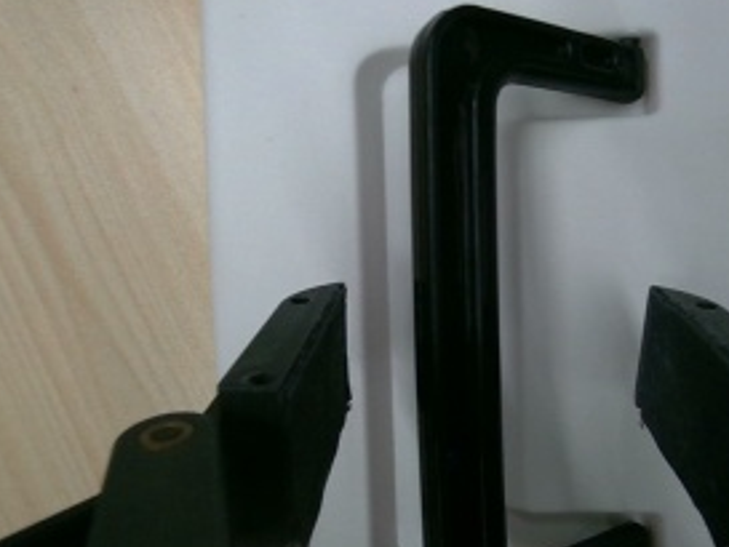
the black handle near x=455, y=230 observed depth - 3.4 in.
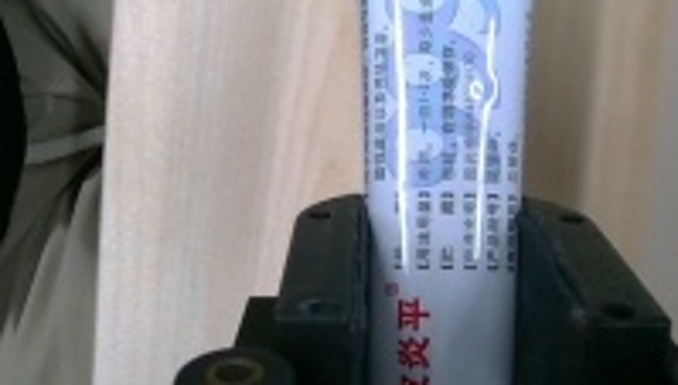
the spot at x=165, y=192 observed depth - 8.7 in.
